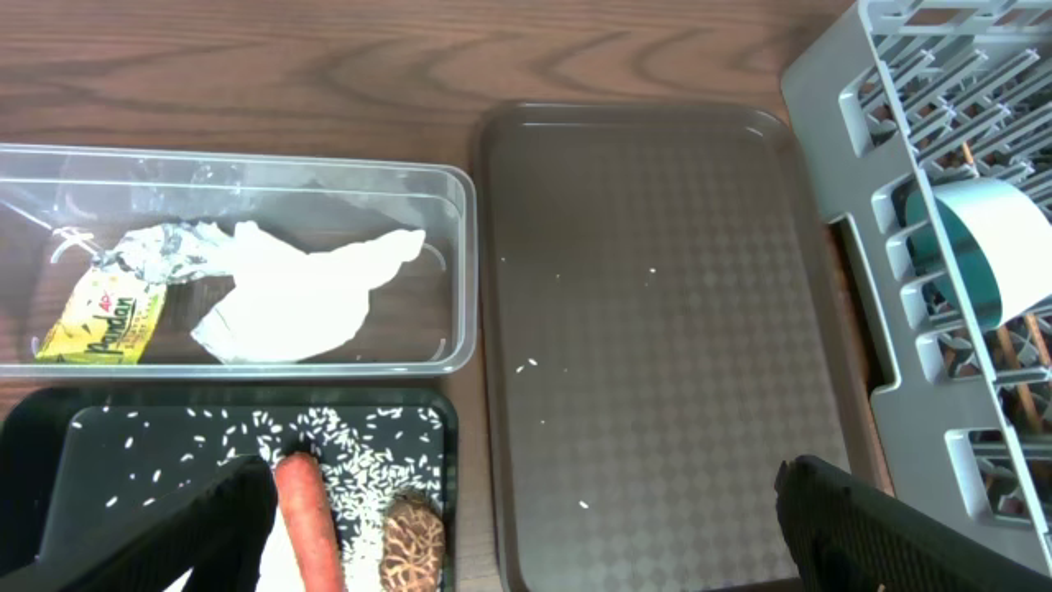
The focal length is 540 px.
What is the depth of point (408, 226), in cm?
41.1
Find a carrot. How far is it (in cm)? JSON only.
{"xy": [298, 474], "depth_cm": 34.0}
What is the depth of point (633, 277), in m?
0.441
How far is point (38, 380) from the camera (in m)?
0.357
